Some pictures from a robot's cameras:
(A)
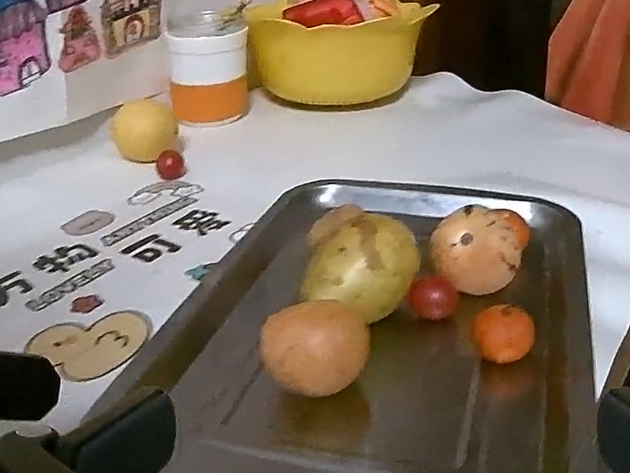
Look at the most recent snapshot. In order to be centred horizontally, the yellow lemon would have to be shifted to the right.
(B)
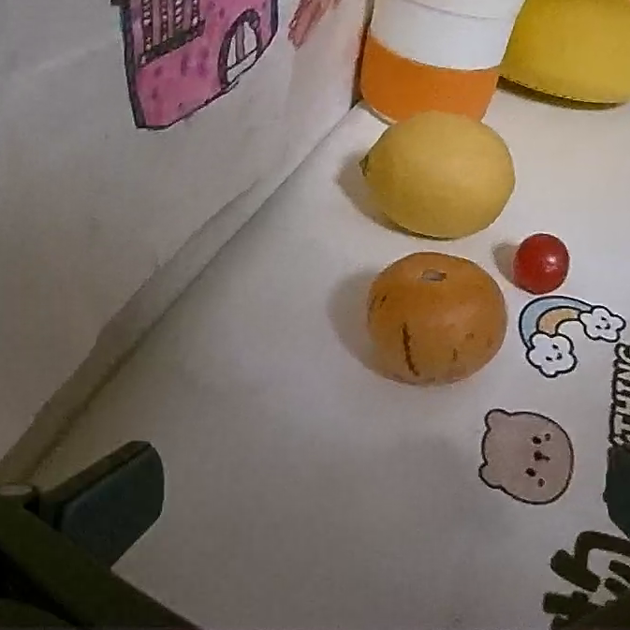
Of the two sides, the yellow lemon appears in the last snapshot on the right.
